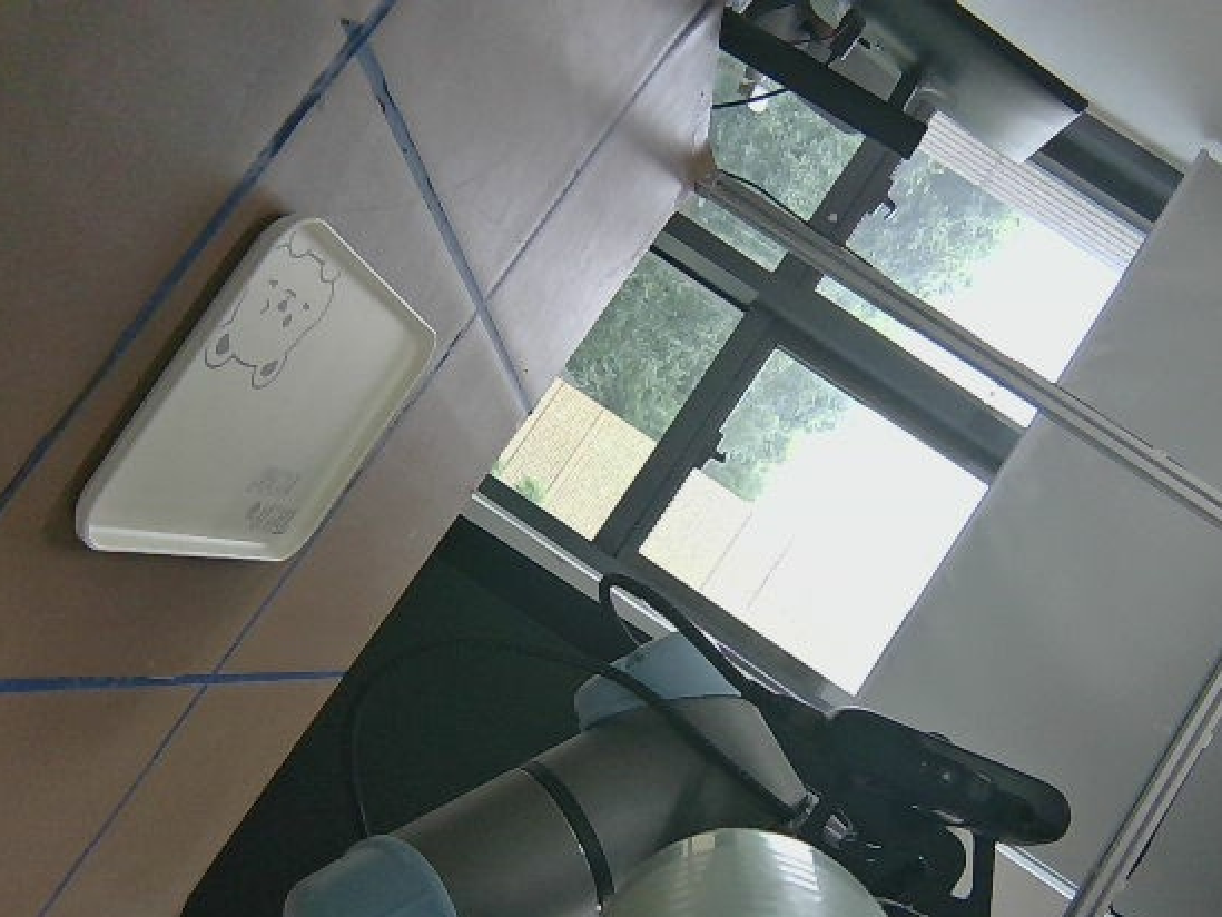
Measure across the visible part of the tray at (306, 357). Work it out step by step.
Physical span ≈ 22.4 cm
Edges: (165, 553), (369, 267)
Span in pixels = √((369 − 165)² + (553 − 267)²) = 351 px
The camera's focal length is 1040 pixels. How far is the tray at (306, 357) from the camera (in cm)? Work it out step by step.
Depth = focal length × physical span ÷ span in pixels = 1040 × 22.4 ÷ 351 = 66.4 cm
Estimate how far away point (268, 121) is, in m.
0.505
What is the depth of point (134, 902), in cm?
105.9
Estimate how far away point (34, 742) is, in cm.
66.6
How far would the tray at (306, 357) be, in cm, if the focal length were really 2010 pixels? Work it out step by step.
Depth = focal length × physical span ÷ span in pixels = 2010 × 22.4 ÷ 351 = 128.3 cm
